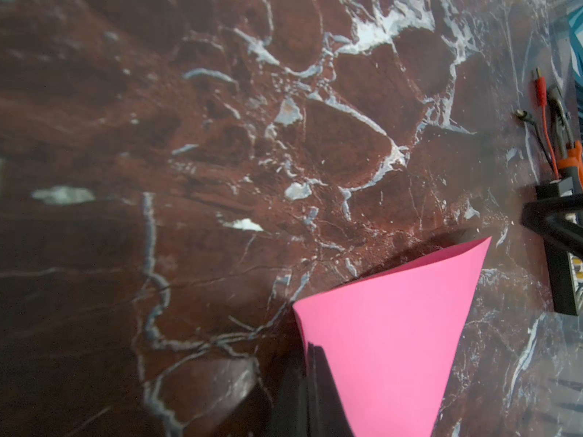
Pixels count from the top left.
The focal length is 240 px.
Between the surface at 208,321 and the surface at 290,225, the distance is 4.4 centimeters.
The camera's distance to the surface at 421,413 is greater than its distance to the surface at 83,86 by 6.0 centimeters.
Of the surface at 319,422 and the surface at 253,309, the more remote from the camera is the surface at 253,309.
distance from the surface at 83,86 to the surface at 319,422 is roughly 10.7 centimeters
For the surface at 304,407 versus the surface at 290,225, the deeper object is the surface at 290,225.
The distance from the camera to the surface at 208,321 is 8.4 centimeters.
